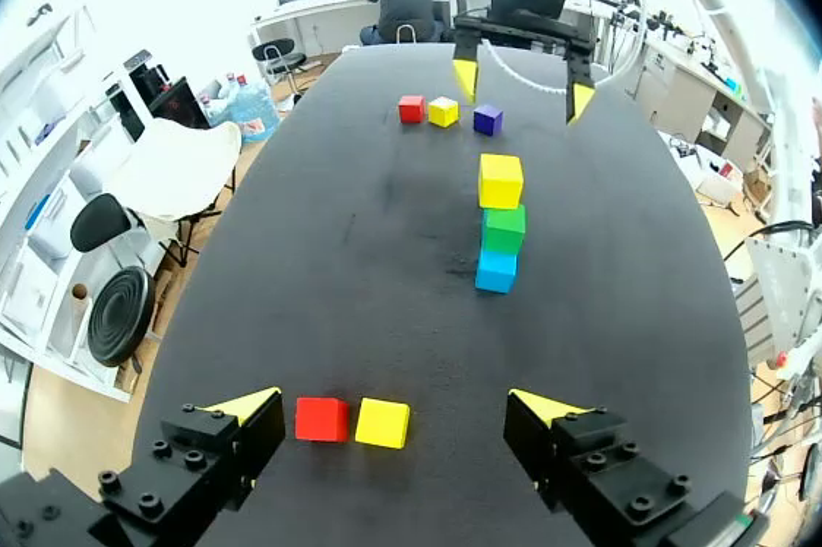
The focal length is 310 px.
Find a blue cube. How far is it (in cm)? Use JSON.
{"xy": [498, 266], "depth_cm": 23.4}
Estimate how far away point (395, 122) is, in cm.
40.5
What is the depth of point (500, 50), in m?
0.554
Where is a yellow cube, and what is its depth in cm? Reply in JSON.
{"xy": [383, 420], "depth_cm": 19.1}
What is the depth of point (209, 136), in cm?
107.6
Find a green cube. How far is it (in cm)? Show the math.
Location: (503, 224)
Opposite edges: (504, 209), (504, 252)
Apparent span = 252 - 209 = 43 px
Physical span: about 3.3 cm
Distance = focal length * physical span / apparent span = 310 * 3.3 / 43 = 23.8 cm
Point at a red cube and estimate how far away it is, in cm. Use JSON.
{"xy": [322, 417], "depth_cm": 19.4}
